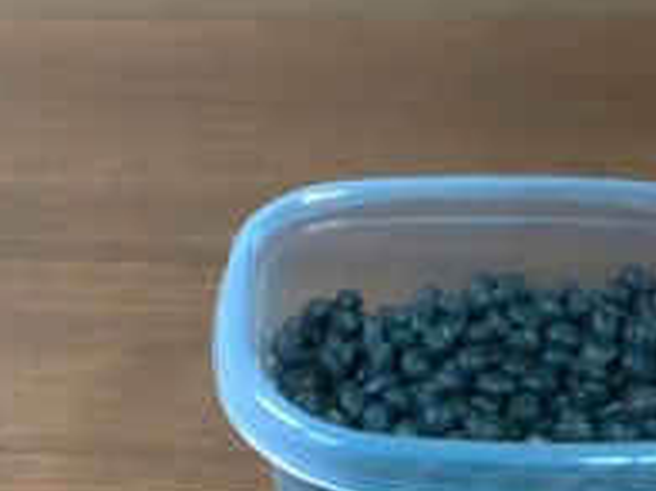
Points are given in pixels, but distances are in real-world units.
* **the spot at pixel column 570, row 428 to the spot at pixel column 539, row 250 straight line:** 77 mm
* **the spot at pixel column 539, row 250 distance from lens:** 348 mm
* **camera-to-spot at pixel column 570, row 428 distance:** 286 mm
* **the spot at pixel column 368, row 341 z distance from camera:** 327 mm
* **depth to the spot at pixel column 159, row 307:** 406 mm
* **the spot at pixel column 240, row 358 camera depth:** 277 mm
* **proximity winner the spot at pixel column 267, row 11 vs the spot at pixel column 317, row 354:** the spot at pixel column 317, row 354
